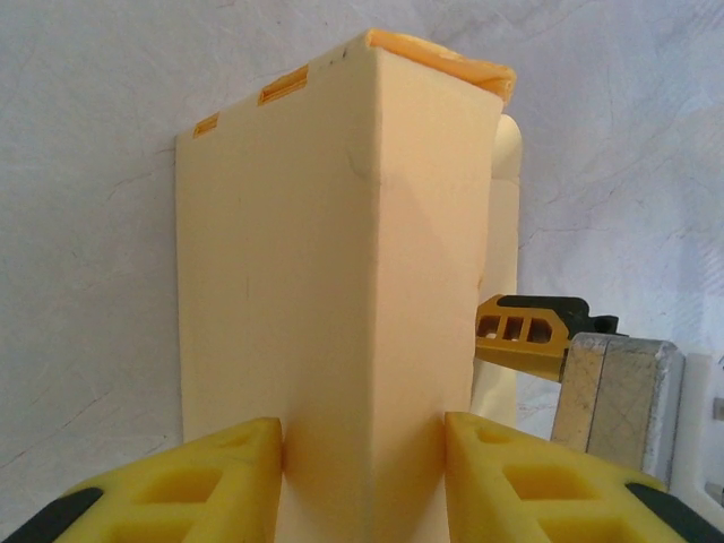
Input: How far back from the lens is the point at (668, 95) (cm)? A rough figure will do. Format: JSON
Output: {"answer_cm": 36}
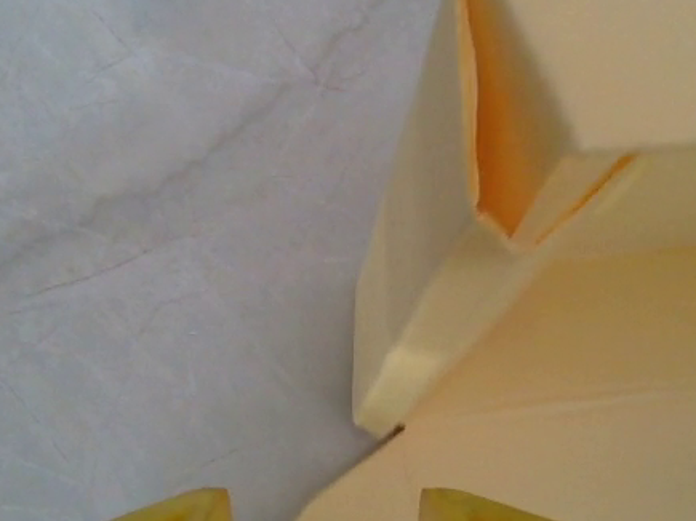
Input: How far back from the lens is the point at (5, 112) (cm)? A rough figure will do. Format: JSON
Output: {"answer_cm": 17}
